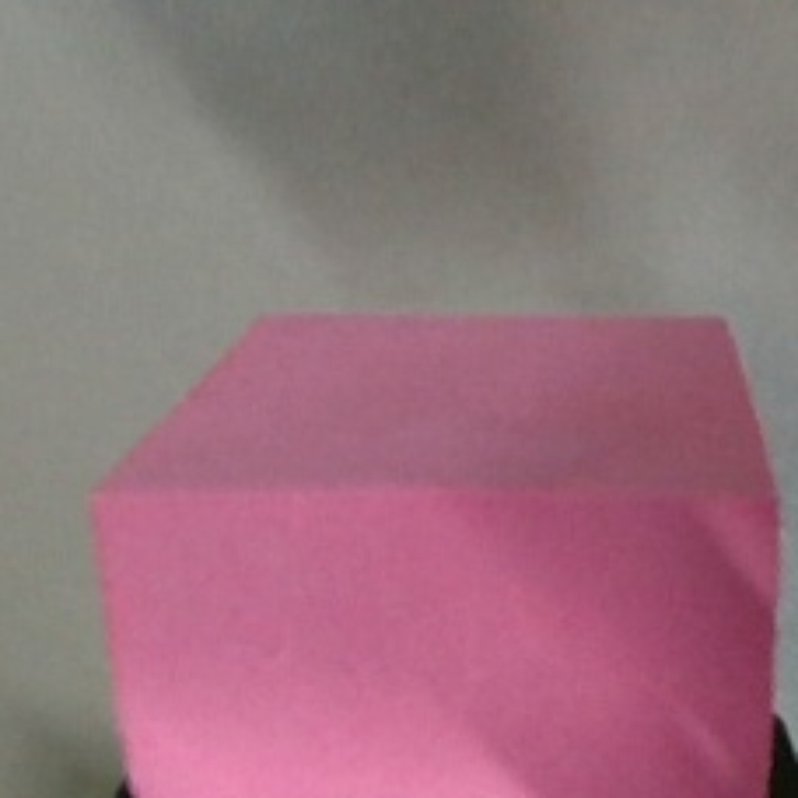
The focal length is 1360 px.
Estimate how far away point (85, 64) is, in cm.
25.8
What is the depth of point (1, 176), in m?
0.265
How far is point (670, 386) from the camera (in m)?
0.147
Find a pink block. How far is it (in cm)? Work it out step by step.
Position in the image: (439, 572)
Opposite edges: (118, 695), (773, 701)
Span in the image = √((773 − 118)² + (701 − 695)²) = 655 px
True span ≈ 5.8 cm
Distance from the camera = focal length × true span ÷ span in the image = 1360 × 5.8 ÷ 655 = 12.0 cm
